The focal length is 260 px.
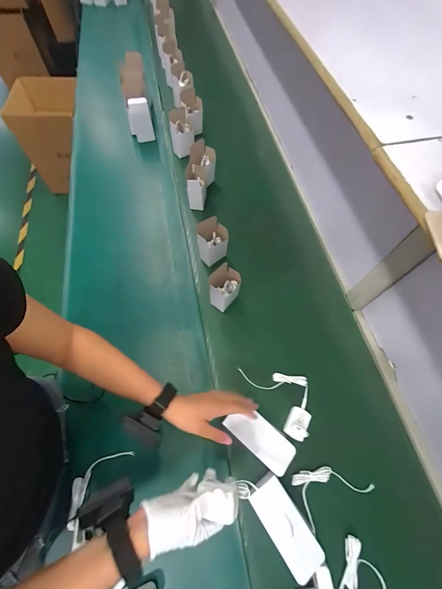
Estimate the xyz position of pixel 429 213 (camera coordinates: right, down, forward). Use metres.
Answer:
(0.206, -0.080, 0.256)

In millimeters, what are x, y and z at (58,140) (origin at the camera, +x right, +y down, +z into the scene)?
(-995, -943, 1584)

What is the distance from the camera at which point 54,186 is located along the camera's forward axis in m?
1.89

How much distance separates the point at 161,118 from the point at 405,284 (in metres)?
1.11

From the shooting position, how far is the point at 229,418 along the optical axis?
1.712ft

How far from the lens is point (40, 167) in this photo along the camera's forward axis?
1.75 metres

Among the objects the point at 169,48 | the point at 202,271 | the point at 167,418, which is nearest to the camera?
the point at 167,418

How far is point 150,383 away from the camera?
42.0 centimetres

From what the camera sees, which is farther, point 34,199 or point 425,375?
point 34,199

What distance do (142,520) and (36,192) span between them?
210.4 centimetres

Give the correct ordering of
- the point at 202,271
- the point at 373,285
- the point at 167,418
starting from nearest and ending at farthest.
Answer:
1. the point at 167,418
2. the point at 373,285
3. the point at 202,271

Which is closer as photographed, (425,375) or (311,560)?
(311,560)

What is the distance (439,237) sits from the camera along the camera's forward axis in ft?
0.79

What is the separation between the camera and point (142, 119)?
3.085 feet

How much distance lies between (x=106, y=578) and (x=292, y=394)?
0.42m

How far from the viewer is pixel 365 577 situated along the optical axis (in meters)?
0.47

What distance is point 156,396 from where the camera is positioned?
1.357 feet

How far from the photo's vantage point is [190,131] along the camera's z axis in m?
0.90

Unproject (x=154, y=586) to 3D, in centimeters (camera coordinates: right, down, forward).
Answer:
(-11.4, 50.5, 44.7)

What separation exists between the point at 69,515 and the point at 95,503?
20.6cm

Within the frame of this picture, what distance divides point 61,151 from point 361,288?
1.92 meters

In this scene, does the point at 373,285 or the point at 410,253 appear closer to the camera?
the point at 410,253

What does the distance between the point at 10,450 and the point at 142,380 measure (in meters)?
0.28
